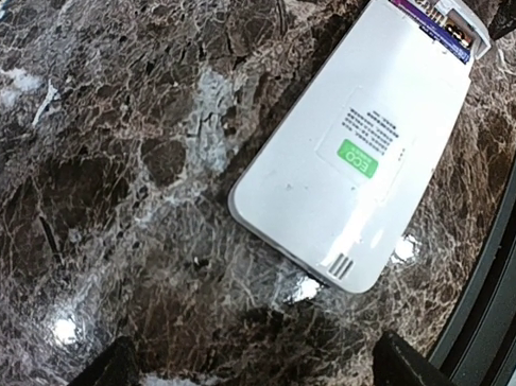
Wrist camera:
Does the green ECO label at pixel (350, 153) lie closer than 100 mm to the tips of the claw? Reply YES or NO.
YES
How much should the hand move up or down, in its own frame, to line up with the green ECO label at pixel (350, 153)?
43 mm up
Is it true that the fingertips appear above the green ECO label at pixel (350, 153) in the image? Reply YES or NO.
NO
